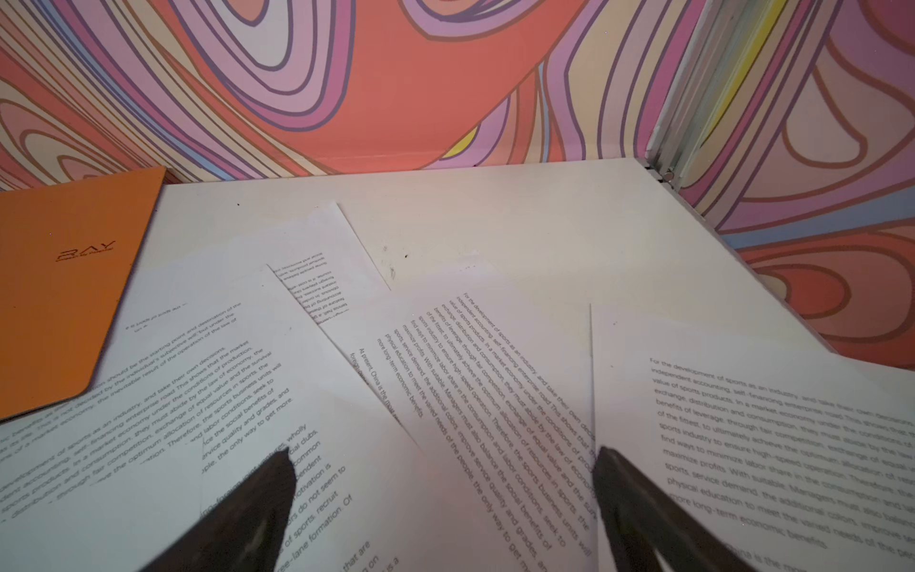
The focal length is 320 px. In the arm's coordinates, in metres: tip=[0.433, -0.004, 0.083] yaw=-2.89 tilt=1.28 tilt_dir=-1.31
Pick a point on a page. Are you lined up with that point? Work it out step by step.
Page: pixel (770, 439)
Where the gripper would land if lowered vertically: (445, 529)
Offset right in the picture ≈ 0.166 m
Offset up in the picture ≈ 0.032 m
Picture right, in the arm's axes = (cos(yaw), sin(yaw)) = (cos(-2.89), sin(-2.89)) = (-0.969, -0.249)
Picture up, in the arm's axes = (-sin(yaw), cos(yaw)) = (0.249, -0.969)
Move = offset right × picture right + offset up × picture up = 0.166 × (-0.969, -0.249) + 0.032 × (0.249, -0.969) = (-0.153, -0.072) m
Target = tip + move = (0.433, -0.004) + (-0.153, -0.072) = (0.280, -0.076) m
Length of the move = √((-0.153)² + (-0.072)²) = 0.169 m
Lined up (within 0.02 m)? 0.169 ≥ 0.02, so no
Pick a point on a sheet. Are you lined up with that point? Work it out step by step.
Sheet: pixel (239, 382)
Where the gripper would land if lowered vertically: (445, 529)
Offset right in the picture ≈ -0.123 m
Offset up in the picture ≈ 0.072 m
Picture right, in the arm's axes = (cos(yaw), sin(yaw)) = (cos(-2.89), sin(-2.89)) = (-0.969, -0.249)
Picture up, in the arm's axes = (-sin(yaw), cos(yaw)) = (0.249, -0.969)
Move = offset right × picture right + offset up × picture up = -0.123 × (-0.969, -0.249) + 0.072 × (0.249, -0.969) = (0.137, -0.039) m
Target = tip + move = (0.433, -0.004) + (0.137, -0.039) = (0.570, -0.043) m
Length of the move = √(0.137² + (-0.039)²) = 0.142 m
Lined up (within 0.02 m)? 0.142 ≥ 0.02, so no
